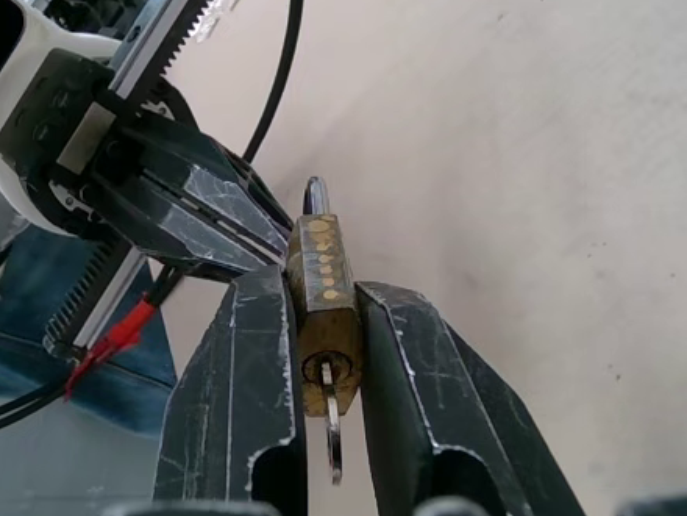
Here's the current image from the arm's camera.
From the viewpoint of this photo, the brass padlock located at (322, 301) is 9.1 cm away.
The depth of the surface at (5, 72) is 15.7 cm.
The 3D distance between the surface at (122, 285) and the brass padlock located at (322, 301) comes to 11.0 cm.
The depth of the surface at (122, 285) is 18.1 cm.
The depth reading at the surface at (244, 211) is 13.6 cm.
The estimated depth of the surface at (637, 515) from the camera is 6.1 cm.
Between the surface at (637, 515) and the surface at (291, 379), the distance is 3.6 cm.
